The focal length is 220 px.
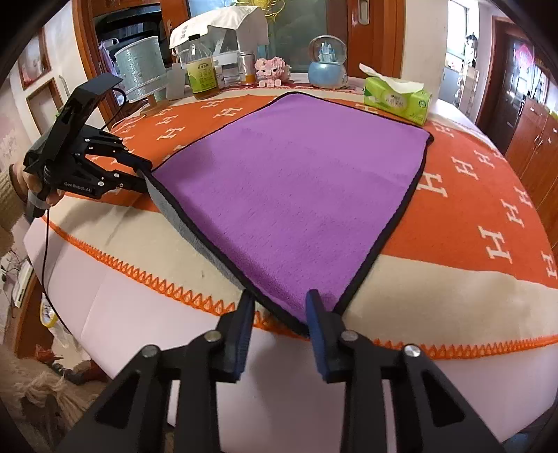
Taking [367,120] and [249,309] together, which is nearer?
[249,309]

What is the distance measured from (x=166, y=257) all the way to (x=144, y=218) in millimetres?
71

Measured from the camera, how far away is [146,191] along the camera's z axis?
0.227 m

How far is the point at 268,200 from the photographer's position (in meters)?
0.197

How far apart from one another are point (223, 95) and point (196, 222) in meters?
0.453

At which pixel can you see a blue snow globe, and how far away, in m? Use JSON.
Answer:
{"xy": [328, 66], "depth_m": 0.378}

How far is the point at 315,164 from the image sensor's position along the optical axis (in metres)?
0.224

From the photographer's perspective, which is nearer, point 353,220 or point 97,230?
point 353,220

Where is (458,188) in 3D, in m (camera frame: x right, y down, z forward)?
(0.231, -0.067, 0.198)

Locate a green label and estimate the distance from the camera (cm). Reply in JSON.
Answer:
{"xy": [202, 70], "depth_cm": 38.6}

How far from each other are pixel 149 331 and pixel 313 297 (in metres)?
0.129

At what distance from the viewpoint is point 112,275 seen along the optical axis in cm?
16.6

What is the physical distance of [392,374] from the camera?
62mm

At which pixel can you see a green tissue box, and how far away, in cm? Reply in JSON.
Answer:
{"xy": [398, 101], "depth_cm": 29.2}

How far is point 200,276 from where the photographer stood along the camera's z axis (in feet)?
0.526

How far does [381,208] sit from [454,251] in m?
0.085

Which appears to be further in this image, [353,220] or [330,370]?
[353,220]

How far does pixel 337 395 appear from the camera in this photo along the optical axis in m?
0.103

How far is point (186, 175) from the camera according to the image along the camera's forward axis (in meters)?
0.237

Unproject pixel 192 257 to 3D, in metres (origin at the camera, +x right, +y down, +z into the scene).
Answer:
(-0.074, 0.015, 0.171)
